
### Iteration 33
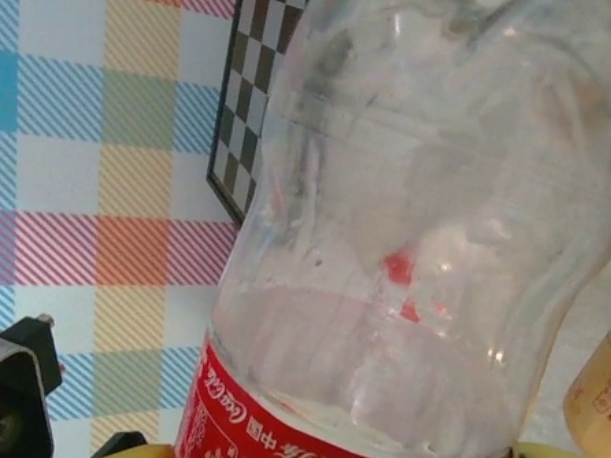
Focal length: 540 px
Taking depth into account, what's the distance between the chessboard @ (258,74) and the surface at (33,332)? About 430 millimeters.
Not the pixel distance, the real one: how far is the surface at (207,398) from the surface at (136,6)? About 675 millimeters.

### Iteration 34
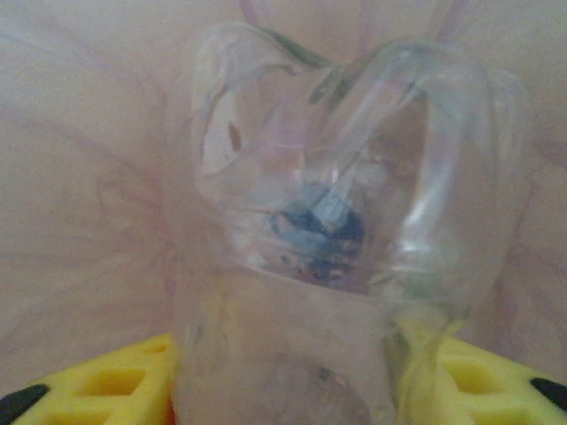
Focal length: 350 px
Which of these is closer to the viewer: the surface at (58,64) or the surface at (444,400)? The surface at (444,400).
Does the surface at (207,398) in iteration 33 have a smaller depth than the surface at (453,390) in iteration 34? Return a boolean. False

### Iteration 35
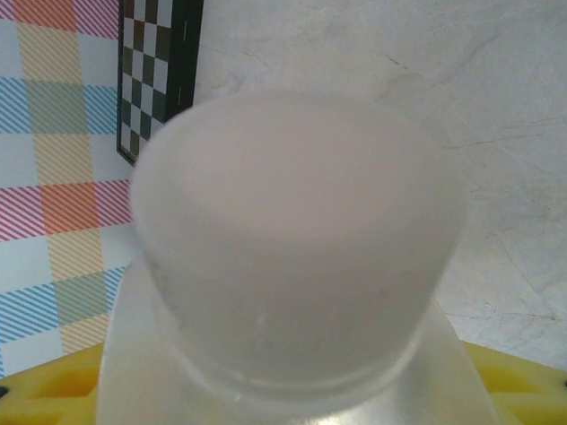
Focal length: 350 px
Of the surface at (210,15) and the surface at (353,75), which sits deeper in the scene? The surface at (210,15).
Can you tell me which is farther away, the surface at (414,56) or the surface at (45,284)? The surface at (45,284).
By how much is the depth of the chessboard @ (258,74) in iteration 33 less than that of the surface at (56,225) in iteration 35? 85 millimeters.
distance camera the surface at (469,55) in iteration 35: About 226 millimeters.

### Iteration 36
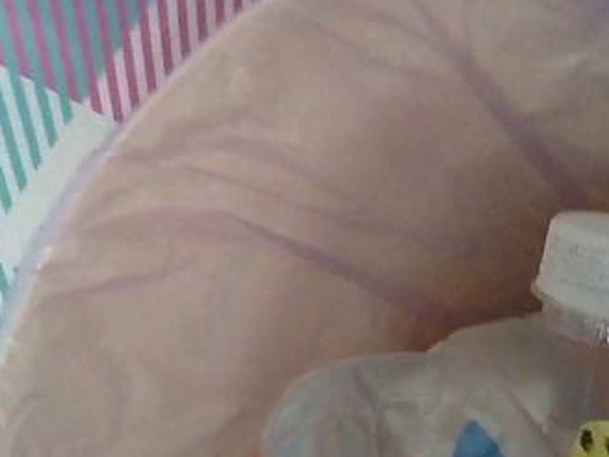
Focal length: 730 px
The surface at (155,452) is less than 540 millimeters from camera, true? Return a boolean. True
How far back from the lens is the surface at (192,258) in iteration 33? About 727 millimeters.

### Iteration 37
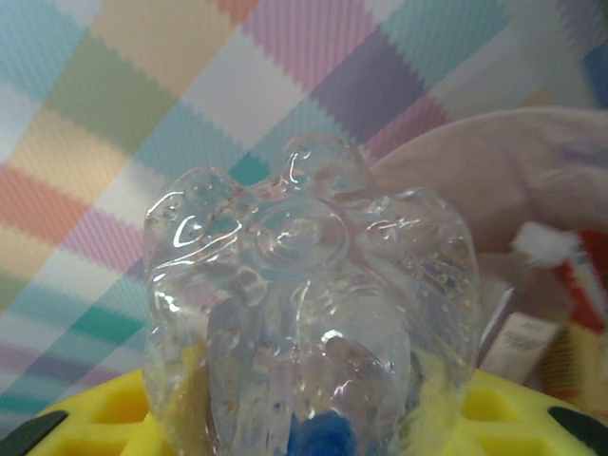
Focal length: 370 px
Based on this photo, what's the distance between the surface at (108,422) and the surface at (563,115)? About 263 millimeters.
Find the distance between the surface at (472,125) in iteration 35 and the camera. About 231 millimeters.
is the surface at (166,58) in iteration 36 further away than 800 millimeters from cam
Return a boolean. False
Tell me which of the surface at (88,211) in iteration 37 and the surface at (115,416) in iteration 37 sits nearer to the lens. The surface at (115,416) in iteration 37.
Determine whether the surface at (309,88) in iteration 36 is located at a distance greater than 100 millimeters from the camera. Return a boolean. True
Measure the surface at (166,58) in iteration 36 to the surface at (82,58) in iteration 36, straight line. About 40 millimeters.
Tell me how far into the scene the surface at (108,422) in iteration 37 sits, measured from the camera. About 69 millimeters.
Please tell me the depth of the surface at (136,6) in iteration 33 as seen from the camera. About 668 millimeters.
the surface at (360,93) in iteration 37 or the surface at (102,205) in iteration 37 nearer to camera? The surface at (360,93) in iteration 37.
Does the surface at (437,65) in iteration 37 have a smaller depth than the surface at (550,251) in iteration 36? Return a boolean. False
